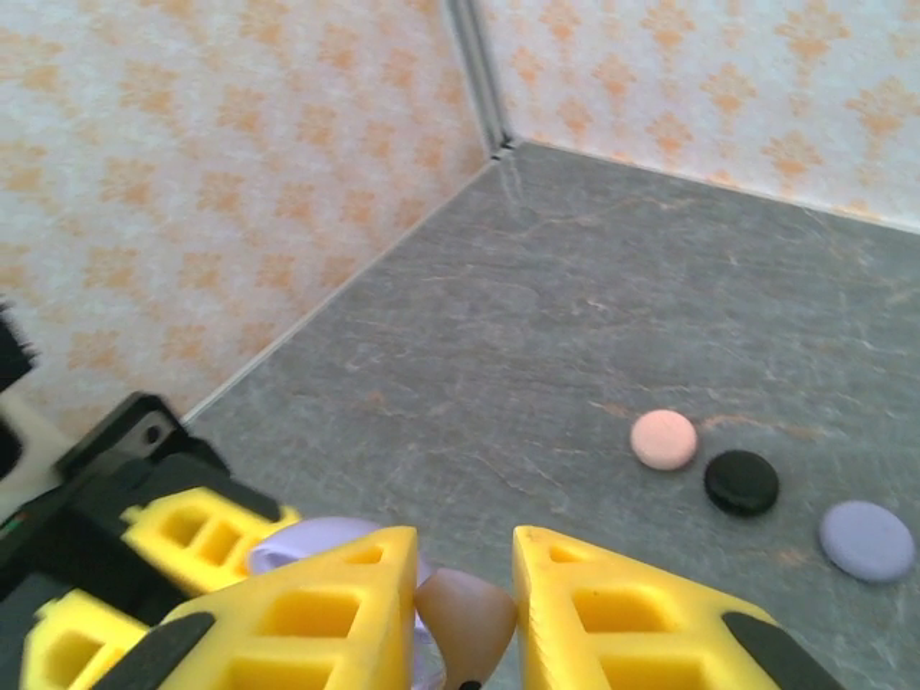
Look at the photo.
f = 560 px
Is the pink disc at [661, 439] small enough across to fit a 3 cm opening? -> nope
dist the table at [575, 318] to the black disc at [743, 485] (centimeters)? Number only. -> 23.0
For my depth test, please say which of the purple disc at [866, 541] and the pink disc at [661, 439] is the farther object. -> pink disc
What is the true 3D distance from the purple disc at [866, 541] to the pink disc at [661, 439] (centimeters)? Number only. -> 14.0
